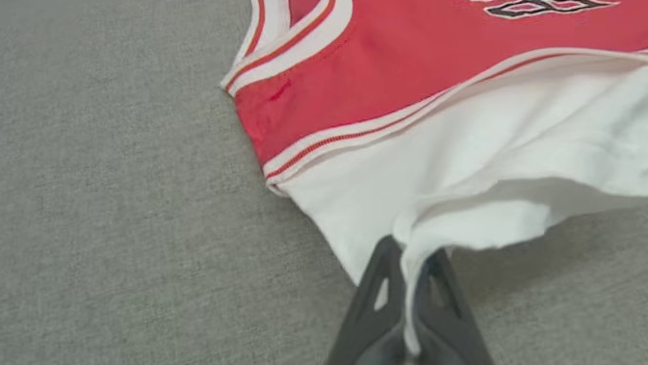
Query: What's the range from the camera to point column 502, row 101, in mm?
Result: About 172 mm from the camera.
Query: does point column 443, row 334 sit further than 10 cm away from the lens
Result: No
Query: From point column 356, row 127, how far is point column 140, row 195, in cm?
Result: I'd say 9.9 cm.
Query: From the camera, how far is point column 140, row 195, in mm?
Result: Somewhere near 216 mm.
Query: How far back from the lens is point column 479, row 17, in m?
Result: Estimated at 0.249 m.
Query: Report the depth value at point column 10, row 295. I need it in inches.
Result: Roughly 7.7 in.
